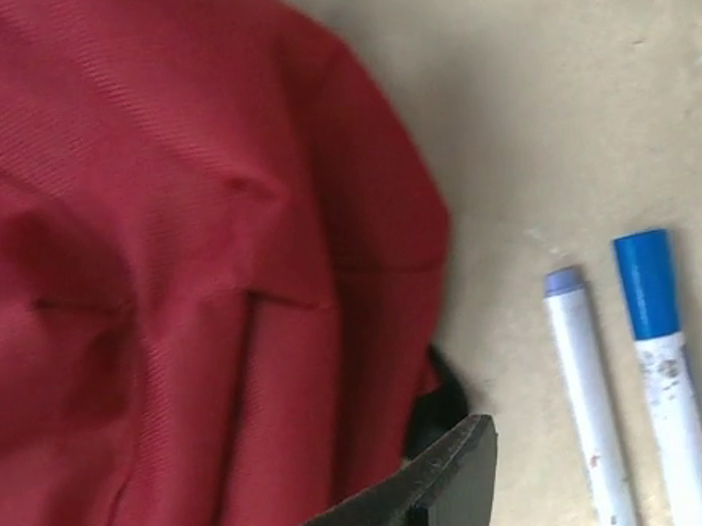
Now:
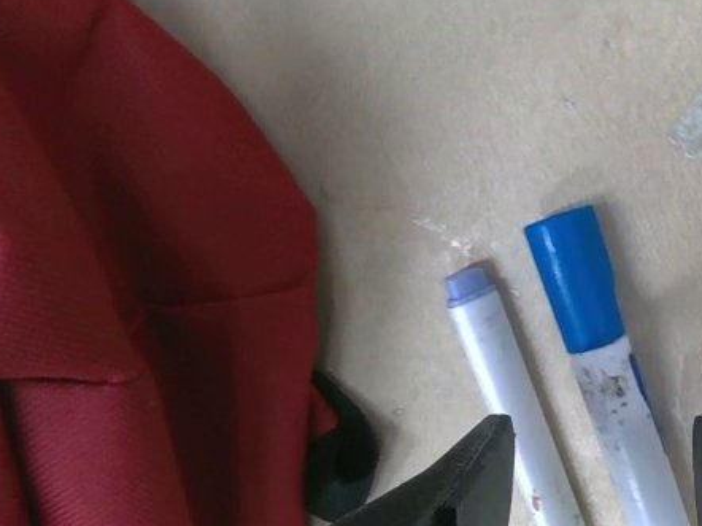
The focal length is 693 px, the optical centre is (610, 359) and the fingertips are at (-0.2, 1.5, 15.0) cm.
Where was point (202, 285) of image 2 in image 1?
[366, 259]
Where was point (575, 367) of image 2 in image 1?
[638, 352]
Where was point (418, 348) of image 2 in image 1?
[512, 331]
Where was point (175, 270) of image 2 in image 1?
[349, 245]
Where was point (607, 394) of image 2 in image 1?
[662, 374]
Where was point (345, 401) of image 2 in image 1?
[446, 370]
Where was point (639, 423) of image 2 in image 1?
[684, 401]
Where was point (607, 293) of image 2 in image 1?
[669, 296]
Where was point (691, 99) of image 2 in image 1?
out of view
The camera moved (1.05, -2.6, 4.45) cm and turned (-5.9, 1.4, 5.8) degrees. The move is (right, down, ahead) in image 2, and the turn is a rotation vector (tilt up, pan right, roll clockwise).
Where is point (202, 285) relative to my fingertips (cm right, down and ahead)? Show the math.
In image 1: (366, 259)
Lens distortion: small
Corrected for the turn = (366, 259) rotated by (5.9, -1.4, -5.8) degrees = (329, 211)
Parallax in x = 329 − 202 = 127 px
Pixels from centre = 329 − 610 = -281 px
Depth = (focal length × move right − pixels from centre × move ahead) / parallax = (693 × 1.05 − (-281) × 4.45) / 127 = (727.65 − (-1250.45)) / 127 = 1978.1 / 127 = 15.6 cm
Right of the camera = (x − centre x) × depth / focal length = (202 − 610) × 15.6 / 693 = -9.2 cm
Down from the camera = (y − centre y) × depth / focal length = (285 − 359) × 15.6 / 693 = -1.7 cm
From the fingertips = (right, down, depth) − fingertips = (-9.2, -1.7, 15.6) − (-0.2, 1.5, 15.0) = (-9.0, -3.2, 0.6) cm
Would closing now pinch that exact spot? no
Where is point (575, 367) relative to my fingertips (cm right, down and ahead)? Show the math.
In image 1: (638, 352)
Lens distortion: small
Corrected for the turn = (638, 352) rotated by (5.9, -1.4, -5.8) degrees = (617, 278)
Parallax in y = 278 − 367 = -89 px
Pixels from centre = 278 − 359 = -81 px
Depth = (focal length × move down − pixels from centre × move ahead) / parallax = (693 × (-2.6) − (-81) × 4.45) / (-89) = (-1801.8 − (-360.45)) / (-89) = -1441.35 / (-89) = 16.2 cm
Right of the camera = (x − centre x) × depth / focal length = (575 − 610) × 16.2 / 693 = -0.8 cm
Down from the camera = (y − centre y) × depth / focal length = (367 − 359) × 16.2 / 693 = 0.2 cm
From the fingertips = (right, down, depth) − fingertips = (-0.8, 0.2, 16.2) − (-0.2, 1.5, 15.0) = (-0.6, -1.3, 1.2) cm
Would closing now pinch that exact spot? no
